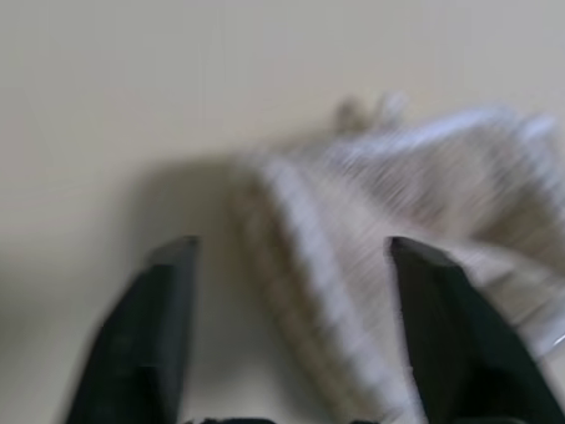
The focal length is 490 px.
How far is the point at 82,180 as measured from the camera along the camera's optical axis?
0.556ft

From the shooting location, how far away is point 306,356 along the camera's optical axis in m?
0.187

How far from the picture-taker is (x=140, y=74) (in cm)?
19.2

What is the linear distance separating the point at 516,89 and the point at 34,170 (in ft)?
0.944

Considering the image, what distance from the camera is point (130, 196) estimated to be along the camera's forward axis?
176mm

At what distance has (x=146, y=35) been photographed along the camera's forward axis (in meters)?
0.198

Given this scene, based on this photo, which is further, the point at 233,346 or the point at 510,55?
the point at 510,55

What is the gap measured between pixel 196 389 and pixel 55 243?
6.9 centimetres

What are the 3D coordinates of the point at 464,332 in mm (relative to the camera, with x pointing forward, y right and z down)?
(85, 31, 21)

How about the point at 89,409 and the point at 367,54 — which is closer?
the point at 89,409

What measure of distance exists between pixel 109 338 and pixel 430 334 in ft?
0.197

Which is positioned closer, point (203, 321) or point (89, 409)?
point (89, 409)

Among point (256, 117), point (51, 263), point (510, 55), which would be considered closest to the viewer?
point (51, 263)

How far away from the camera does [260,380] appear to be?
0.182 m

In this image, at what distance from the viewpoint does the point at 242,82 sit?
0.215m

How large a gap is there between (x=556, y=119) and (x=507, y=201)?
134 mm

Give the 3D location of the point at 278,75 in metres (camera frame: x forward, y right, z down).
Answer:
(0.226, -0.002, -0.062)

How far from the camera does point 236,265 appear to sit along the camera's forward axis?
0.624ft

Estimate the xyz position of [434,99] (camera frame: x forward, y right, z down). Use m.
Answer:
(0.277, 0.083, -0.062)

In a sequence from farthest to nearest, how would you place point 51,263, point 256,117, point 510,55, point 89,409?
1. point 510,55
2. point 256,117
3. point 51,263
4. point 89,409

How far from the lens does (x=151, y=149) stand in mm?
186

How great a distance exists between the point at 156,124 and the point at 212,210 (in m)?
0.039

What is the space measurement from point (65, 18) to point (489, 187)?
0.196 m
